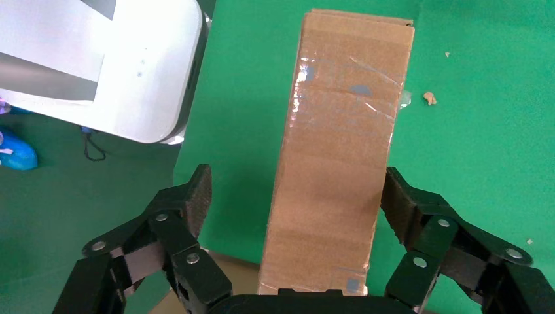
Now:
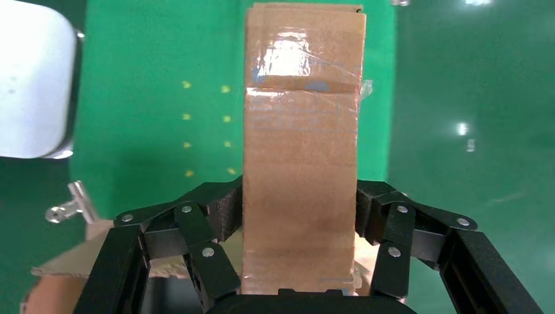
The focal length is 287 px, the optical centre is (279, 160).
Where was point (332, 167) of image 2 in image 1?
moved
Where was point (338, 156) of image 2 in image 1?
moved
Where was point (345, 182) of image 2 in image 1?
moved
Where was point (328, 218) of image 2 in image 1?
moved
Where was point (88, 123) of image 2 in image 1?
[200, 123]
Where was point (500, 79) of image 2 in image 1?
out of view
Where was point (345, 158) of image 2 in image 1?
moved
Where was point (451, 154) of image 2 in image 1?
out of view
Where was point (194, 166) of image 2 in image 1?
hidden
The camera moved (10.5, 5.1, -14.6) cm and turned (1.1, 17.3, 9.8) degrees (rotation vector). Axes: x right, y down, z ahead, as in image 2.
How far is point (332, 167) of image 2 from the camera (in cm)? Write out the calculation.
In image 1: it moved, so can't triangulate
Depth by eye ≈ 12.4 cm
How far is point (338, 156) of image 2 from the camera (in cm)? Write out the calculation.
In image 1: it moved, so can't triangulate
Depth by eye ≈ 12.3 cm
